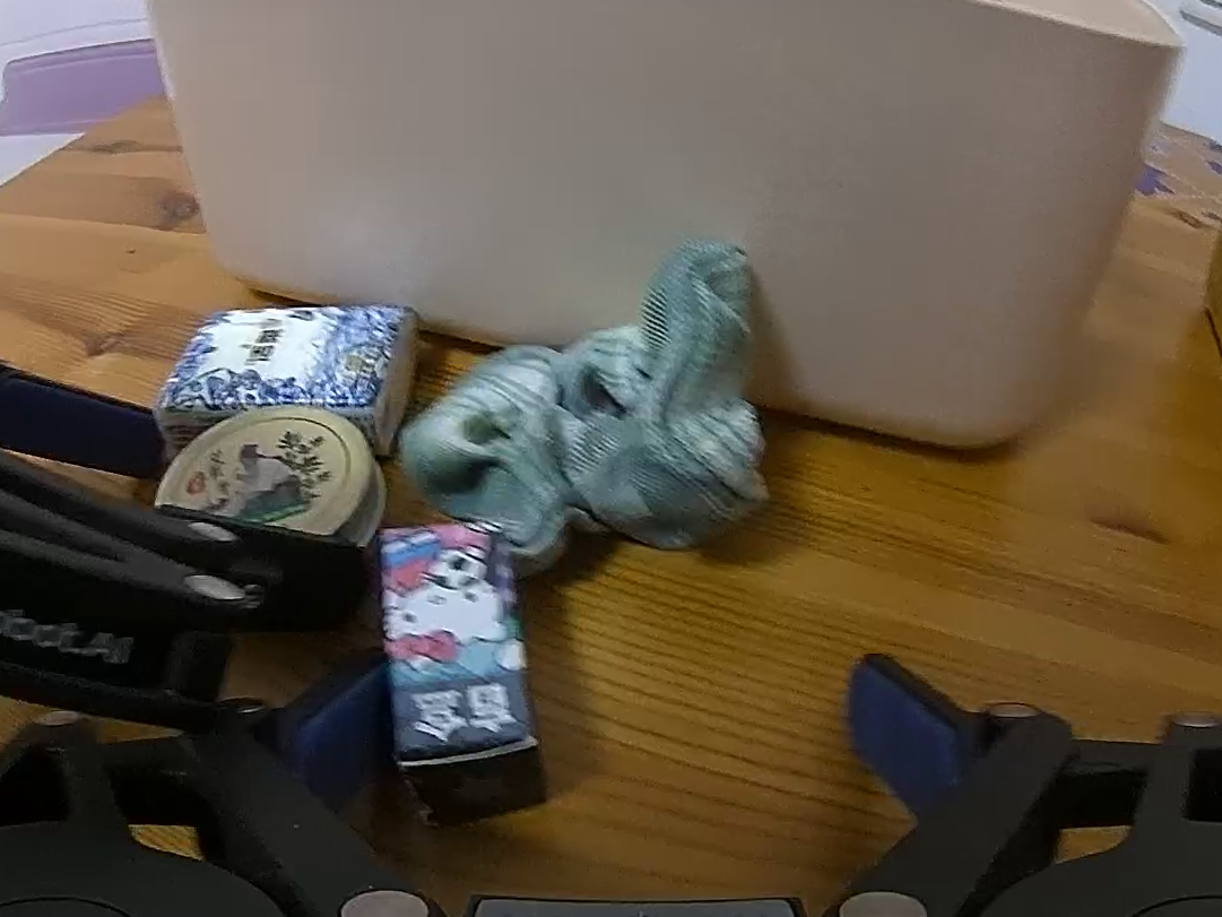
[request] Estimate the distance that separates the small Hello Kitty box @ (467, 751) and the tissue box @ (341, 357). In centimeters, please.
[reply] 11.8
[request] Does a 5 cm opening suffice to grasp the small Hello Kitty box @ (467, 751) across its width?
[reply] Yes.
